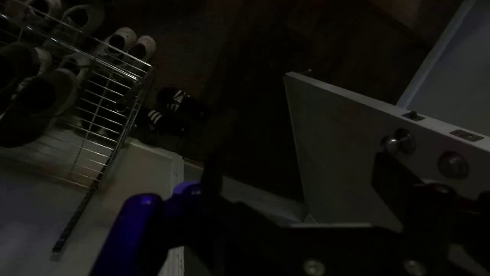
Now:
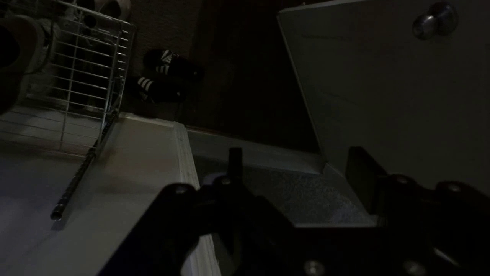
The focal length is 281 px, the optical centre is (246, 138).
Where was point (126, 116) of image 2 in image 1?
[131, 142]
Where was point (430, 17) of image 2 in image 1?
[394, 139]
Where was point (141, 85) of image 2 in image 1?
[150, 117]
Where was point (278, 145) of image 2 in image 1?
[266, 188]
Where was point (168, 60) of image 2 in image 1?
[179, 100]
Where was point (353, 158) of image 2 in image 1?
on the gripper
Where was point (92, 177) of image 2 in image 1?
[92, 208]
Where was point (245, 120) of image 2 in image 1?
[239, 162]
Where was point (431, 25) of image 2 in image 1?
[394, 146]
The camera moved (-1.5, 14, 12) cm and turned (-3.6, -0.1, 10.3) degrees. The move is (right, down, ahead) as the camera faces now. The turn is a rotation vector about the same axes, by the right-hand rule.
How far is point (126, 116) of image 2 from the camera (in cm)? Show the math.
Same point in image 1: (131, 142)
Lens distortion: small
Corrected for the turn = (131, 142) rotated by (3.6, 0.1, -10.3) degrees = (133, 145)
Shift in y = 145 − 116 = 29 px
Pixels from centre = 145 − 138 = 7 px
Depth = (focal length × move down − pixels from centre × move ahead) ÷ shift = (281 × 14 − 7 × 12) ÷ 29 = (3934 − 84) ÷ 29 = 3850 ÷ 29 = 132.8 cm
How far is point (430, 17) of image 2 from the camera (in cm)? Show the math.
Same point in image 1: (394, 139)
Lens distortion: small
Corrected for the turn = (394, 139) rotated by (3.6, 0.1, -10.3) degrees = (392, 95)
Shift in y = 95 − 17 = 78 px
Pixels from centre = 95 − 138 = -43 px
Depth = (focal length × move down − pixels from centre × move ahead) ÷ shift = (281 × 14 − (-43) × 12) ÷ 78 = (3934 − (-516)) ÷ 78 = 4450 ÷ 78 = 57.1 cm
